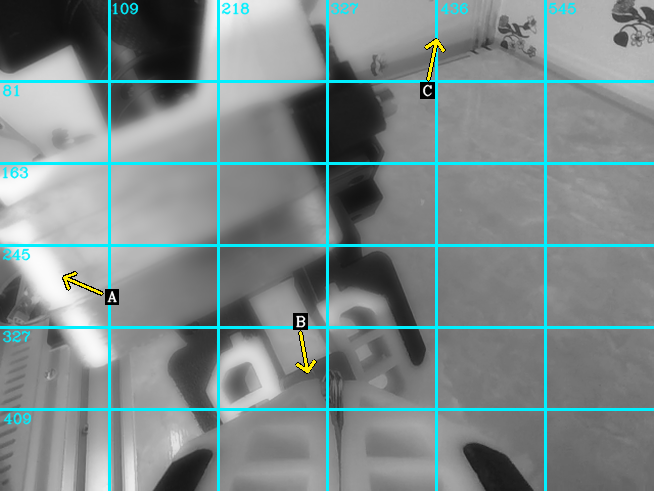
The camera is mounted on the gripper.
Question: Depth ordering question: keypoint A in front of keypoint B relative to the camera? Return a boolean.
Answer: True

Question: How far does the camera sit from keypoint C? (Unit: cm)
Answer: 79.6

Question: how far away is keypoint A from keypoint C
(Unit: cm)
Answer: 89.0

